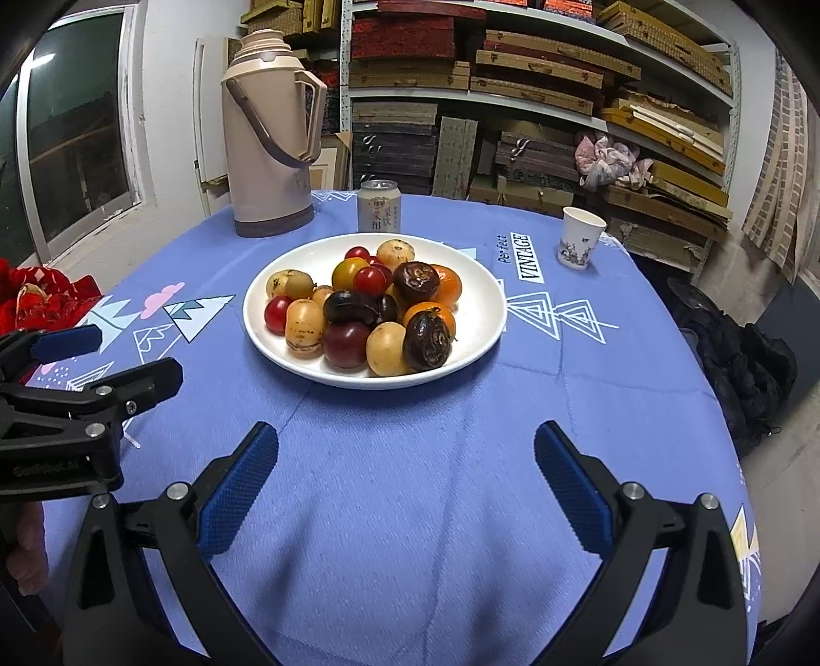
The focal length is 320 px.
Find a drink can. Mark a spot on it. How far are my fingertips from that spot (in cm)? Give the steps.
Where the fingertips would meet: pixel (407, 424), depth: about 12.9 cm
Drink can: pixel (378, 205), depth: about 41.3 cm
Ahead = object depth - fingertip depth = 41.3 - 12.9 = 28.4 cm
Right of the fingertips: about -3.9 cm
Down from the fingertips: about -22.0 cm
Distance = sqrt(ahead^2 + right^2 + down^2) = sqrt(28.4^2 + (-3.9)^2 + (-22.0)^2) = 36.1 cm
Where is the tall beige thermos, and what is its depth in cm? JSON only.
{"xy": [269, 133], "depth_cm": 37.3}
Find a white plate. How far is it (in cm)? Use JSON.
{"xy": [482, 313], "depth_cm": 30.7}
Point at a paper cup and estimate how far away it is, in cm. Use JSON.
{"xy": [579, 237], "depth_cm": 40.0}
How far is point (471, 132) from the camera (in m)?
1.134
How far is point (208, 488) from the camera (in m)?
0.066
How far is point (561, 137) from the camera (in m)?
1.063
